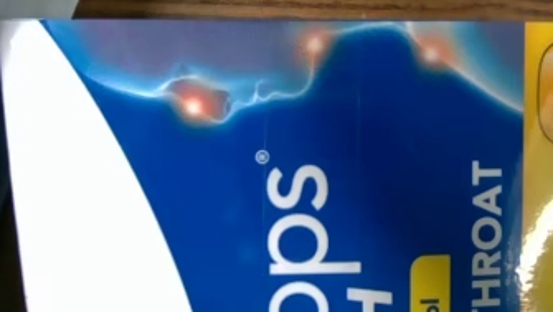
<question>is pixel (392, 190) closer than 3.1 cm to the camera
Yes or no?</question>
<answer>No.</answer>
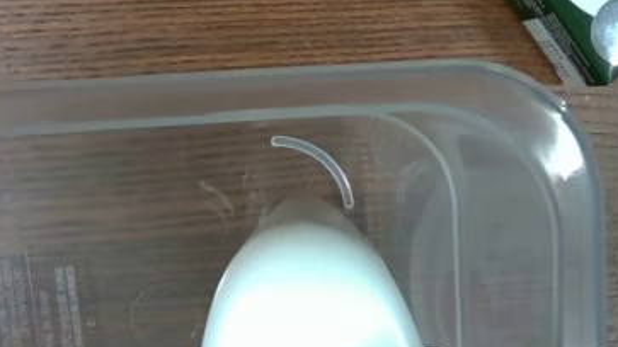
<question>is pixel (337, 118) closer than 7 cm to the camera
Yes or no?</question>
<answer>No.</answer>
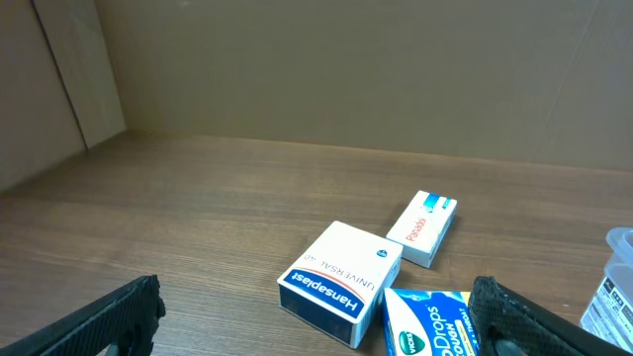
<question>is pixel (531, 48) closer than 30 cm to the camera
Yes or no?</question>
<answer>No.</answer>
